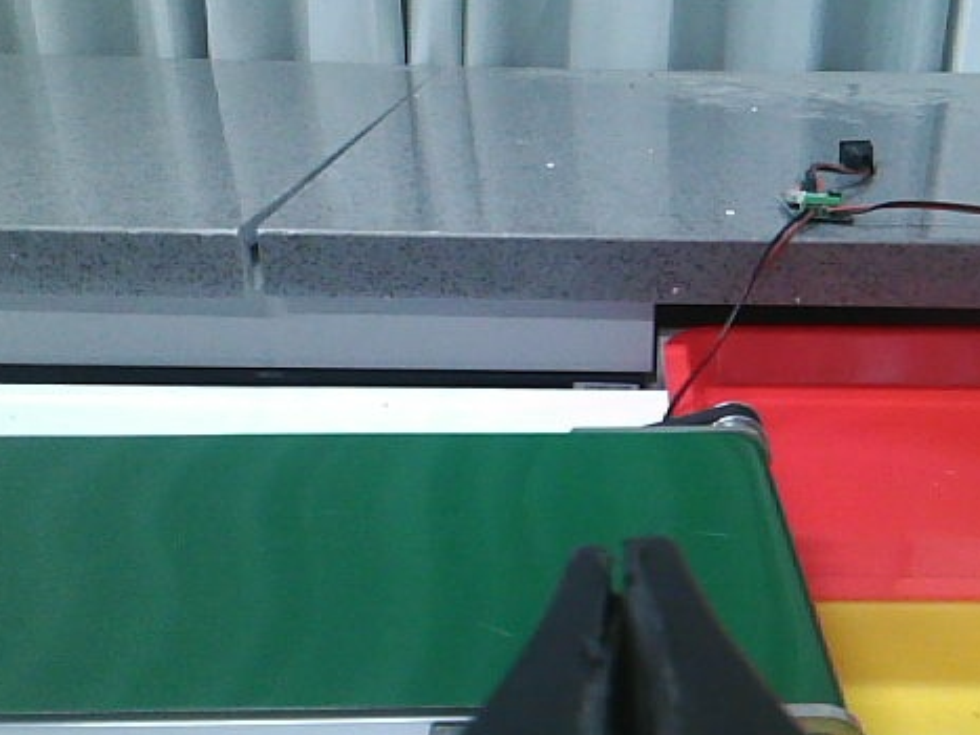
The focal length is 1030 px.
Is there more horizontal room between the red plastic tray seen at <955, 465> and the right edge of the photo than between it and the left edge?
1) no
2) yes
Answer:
1)
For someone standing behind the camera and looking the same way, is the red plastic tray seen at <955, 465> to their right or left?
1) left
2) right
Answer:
2)
